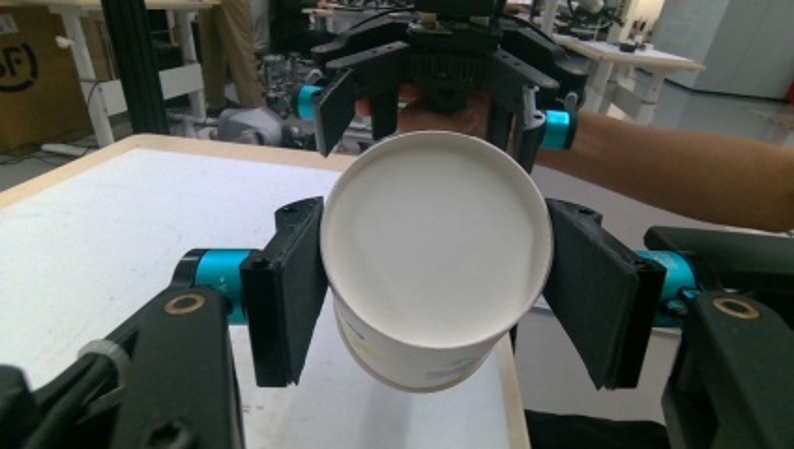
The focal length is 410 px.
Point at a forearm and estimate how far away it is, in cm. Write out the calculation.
Location: (718, 178)
Edge pixels: (662, 207), (675, 132)
Size in the image = sqrt((675 - 662)^2 + (207 - 132)^2) = 76 px
Real size: about 6.3 cm
Distance = focal length * real size / size in the image = 410 * 6.3 / 76 = 34.0 cm
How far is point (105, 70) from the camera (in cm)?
192.6
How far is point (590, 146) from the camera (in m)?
0.326
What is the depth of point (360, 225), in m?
0.087
